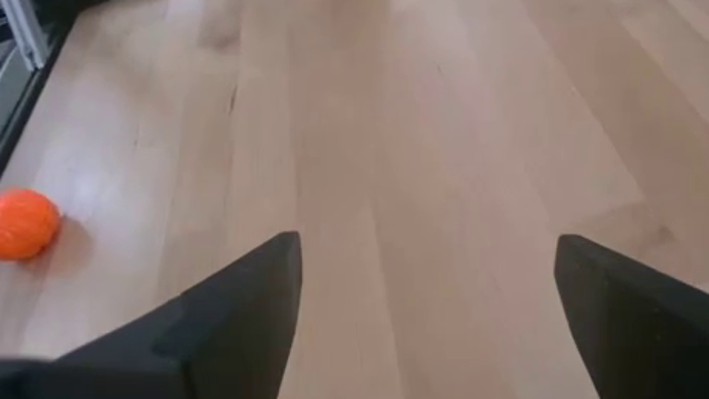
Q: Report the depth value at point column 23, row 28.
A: 57.2 centimetres
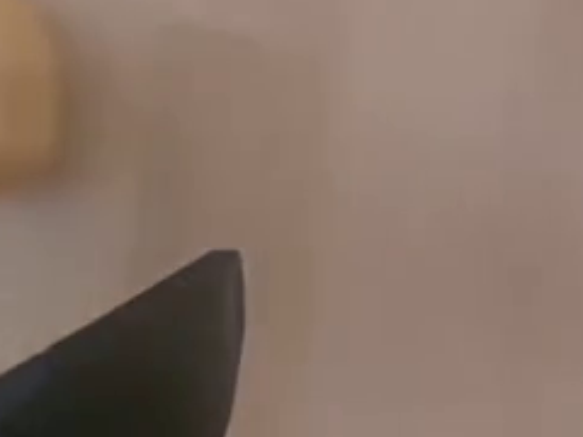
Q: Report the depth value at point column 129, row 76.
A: 20.8 centimetres
